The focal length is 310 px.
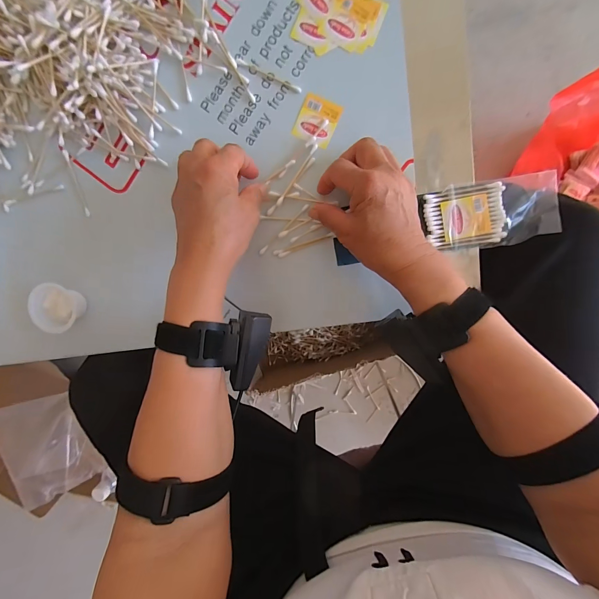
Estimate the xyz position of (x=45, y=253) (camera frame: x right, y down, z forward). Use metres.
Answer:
(-0.292, -0.053, 0.360)

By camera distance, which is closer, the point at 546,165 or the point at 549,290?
the point at 549,290

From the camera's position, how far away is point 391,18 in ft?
0.987

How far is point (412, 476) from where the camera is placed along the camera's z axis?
0.318 meters

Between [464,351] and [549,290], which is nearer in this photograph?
[464,351]

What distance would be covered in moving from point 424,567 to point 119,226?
0.404m

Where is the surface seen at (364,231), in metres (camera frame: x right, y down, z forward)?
(0.055, -0.057, 0.262)

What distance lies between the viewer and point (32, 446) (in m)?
0.759

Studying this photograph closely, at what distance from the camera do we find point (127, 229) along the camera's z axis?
1.175 feet

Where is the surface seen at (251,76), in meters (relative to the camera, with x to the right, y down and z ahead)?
(-0.049, -0.226, 0.317)

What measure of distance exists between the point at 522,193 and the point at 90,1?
446mm

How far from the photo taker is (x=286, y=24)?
12.17 inches

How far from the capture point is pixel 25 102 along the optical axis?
33.6 cm

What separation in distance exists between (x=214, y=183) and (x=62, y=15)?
0.225 meters

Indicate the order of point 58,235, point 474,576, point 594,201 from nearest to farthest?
1. point 474,576
2. point 58,235
3. point 594,201

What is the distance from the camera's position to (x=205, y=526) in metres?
0.224

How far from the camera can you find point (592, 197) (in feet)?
2.201

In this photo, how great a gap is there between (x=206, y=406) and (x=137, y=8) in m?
0.373

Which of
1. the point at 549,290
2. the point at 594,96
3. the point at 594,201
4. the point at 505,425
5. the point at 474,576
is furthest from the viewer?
the point at 594,201

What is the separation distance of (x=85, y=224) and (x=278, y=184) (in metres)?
0.221

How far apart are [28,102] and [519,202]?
0.522 m

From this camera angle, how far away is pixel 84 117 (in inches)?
12.39

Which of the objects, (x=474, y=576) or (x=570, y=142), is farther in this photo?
(x=570, y=142)
